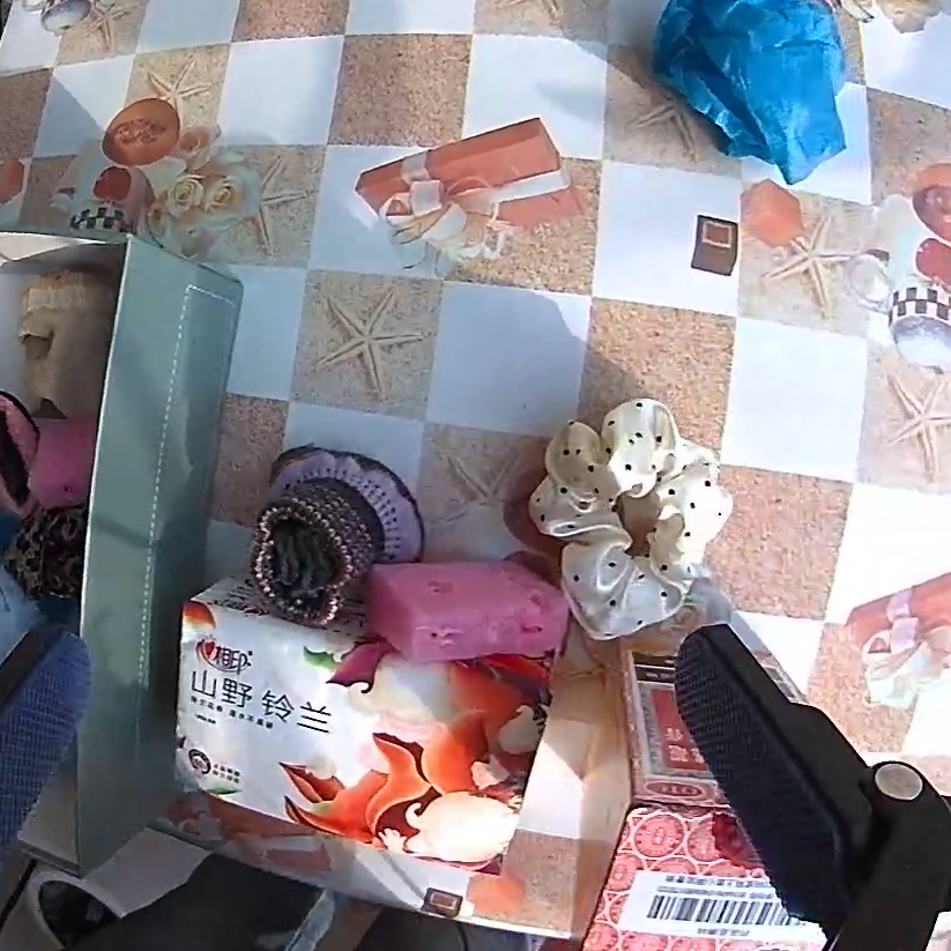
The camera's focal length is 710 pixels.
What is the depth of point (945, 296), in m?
0.250
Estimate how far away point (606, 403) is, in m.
0.297
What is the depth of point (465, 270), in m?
0.313
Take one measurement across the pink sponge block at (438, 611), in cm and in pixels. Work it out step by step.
True size ≈ 7.8 cm
Edges: (366, 612), (566, 610)
Apparent size = √((566 - 366)² + (612 - 610)²) = 200 px
